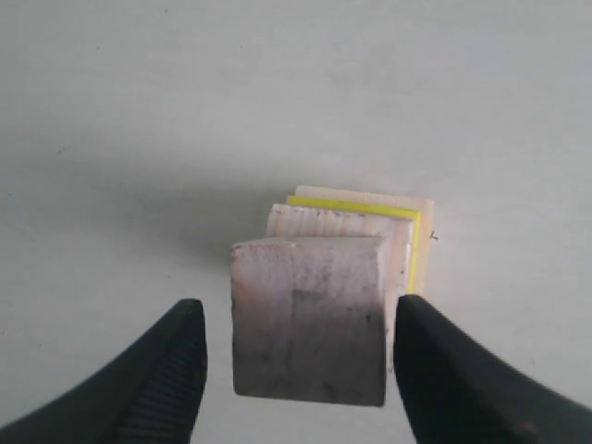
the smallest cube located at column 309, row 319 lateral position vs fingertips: 0.002 m to the right.
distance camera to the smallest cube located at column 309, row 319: 0.120 m.
